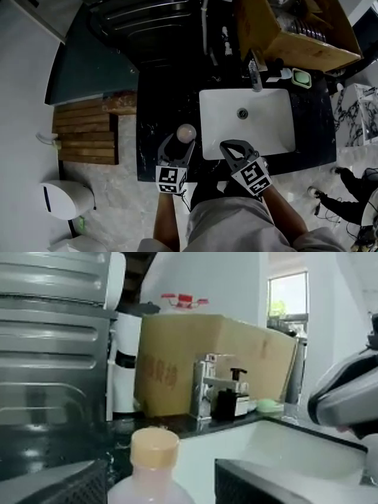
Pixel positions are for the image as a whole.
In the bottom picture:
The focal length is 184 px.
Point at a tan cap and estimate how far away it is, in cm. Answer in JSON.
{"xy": [154, 448], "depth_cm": 11.3}
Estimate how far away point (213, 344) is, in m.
0.523
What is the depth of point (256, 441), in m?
0.400
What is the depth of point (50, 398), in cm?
54.3
